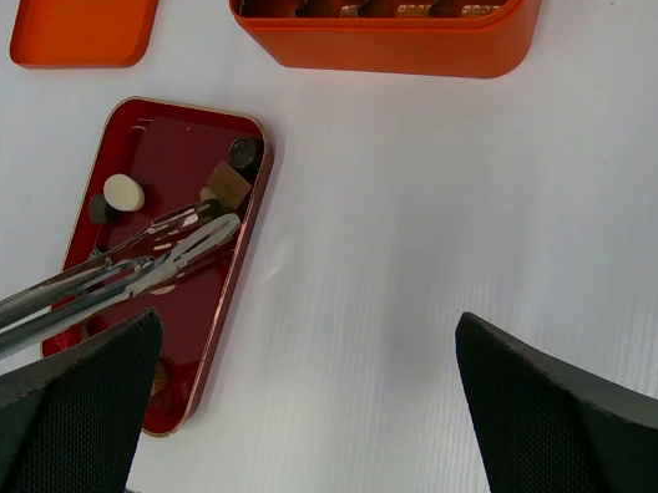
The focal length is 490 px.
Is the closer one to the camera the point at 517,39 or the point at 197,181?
the point at 517,39

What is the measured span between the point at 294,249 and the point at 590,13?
0.735 ft

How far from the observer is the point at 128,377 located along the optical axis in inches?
4.78

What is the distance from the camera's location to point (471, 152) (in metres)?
0.297

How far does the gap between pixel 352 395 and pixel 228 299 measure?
0.112 metres

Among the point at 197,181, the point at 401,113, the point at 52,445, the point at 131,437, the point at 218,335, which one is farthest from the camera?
the point at 197,181

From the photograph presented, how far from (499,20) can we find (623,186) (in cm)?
10.8

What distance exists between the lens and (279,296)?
33.7cm

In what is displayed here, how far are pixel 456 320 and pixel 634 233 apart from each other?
0.337ft

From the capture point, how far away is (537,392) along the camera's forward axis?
97mm

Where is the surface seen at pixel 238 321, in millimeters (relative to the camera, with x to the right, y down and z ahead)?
(-65, 54, 347)

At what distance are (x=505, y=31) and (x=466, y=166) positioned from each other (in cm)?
7.5

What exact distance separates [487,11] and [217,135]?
20.6 cm

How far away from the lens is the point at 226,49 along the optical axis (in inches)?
15.26

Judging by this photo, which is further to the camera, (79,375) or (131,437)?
(131,437)

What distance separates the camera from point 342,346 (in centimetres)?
31.3

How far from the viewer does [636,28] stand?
0.886 ft

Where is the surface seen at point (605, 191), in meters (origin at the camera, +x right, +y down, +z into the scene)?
(0.148, -0.030, 0.265)

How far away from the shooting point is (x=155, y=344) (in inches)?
5.62

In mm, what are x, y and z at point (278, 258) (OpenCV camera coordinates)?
(-36, 8, 341)

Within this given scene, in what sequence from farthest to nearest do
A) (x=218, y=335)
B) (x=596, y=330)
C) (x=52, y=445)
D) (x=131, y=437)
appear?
(x=218, y=335), (x=596, y=330), (x=131, y=437), (x=52, y=445)

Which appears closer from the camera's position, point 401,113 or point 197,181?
point 401,113

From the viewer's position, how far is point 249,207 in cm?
34.1
